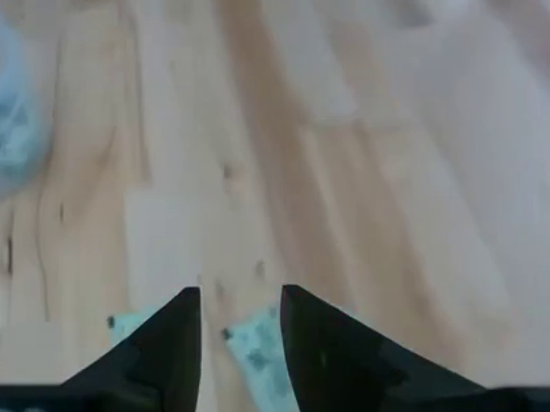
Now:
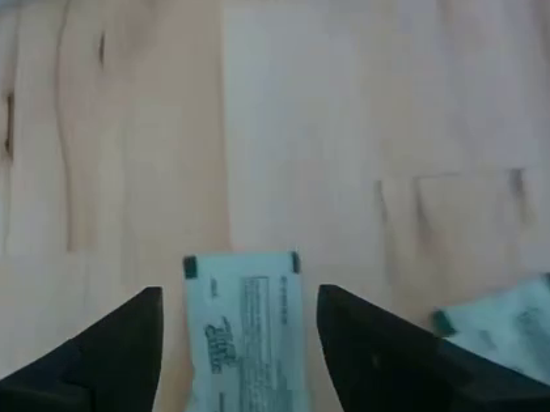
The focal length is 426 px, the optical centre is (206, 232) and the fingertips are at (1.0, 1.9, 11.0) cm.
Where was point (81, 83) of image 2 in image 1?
[51, 232]
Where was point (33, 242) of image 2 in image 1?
[26, 318]
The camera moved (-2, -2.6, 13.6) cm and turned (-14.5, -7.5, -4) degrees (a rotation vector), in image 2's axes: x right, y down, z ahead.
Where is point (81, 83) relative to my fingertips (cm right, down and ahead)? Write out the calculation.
Match in image 1: (51, 232)
Lens distortion: small
With the camera's turn undone = (51, 232) rotated by (14.5, 7.5, 4) degrees = (112, 115)
Parallax in y = 115 - 83 = 32 px
Pixels from centre = 115 - 232 = -117 px
Depth = (focal length * move down - pixels from centre * move ahead) / parallax = (426 * (-2.6) - (-117) * 13.6) / 32 = (-1107.6 - (-1591.2)) / 32 = 483.6 / 32 = 15.1 cm
Right of the camera = (x - centre x) * depth / focal length = (81 - 206) * 15.1 / 426 = -4.4 cm
Down from the camera = (y - centre y) * depth / focal length = (83 - 232) * 15.1 / 426 = -5.3 cm
Offset = (right, down, depth) - fingertips = (-4.4, -5.3, 15.1) - (1.0, 1.9, 11.0) = (-5.4, -7.2, 4.1) cm
Would the fingertips close on that exact spot? no
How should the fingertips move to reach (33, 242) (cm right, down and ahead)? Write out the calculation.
Match in image 1: (26, 318)
Lens distortion: small
With the camera's turn undone = (26, 318) rotated by (14.5, 7.5, 4) degrees = (89, 198)
Parallax in x = 89 - 33 = 56 px
Pixels from centre = 89 - 206 = -117 px
Depth = (focal length * move right - pixels from centre * move ahead) / parallax = (426 * (-2) - (-117) * 13.6) / 56 = (-852 - (-1591.2)) / 56 = 739.2 / 56 = 13.2 cm
Right of the camera = (x - centre x) * depth / focal length = (33 - 206) * 13.2 / 426 = -5.4 cm
Down from the camera = (y - centre y) * depth / focal length = (242 - 232) * 13.2 / 426 = 0.3 cm
Offset = (right, down, depth) - fingertips = (-5.4, 0.3, 13.2) - (1.0, 1.9, 11.0) = (-6.4, -1.6, 2.2) cm
Would the fingertips close on that exact spot? no
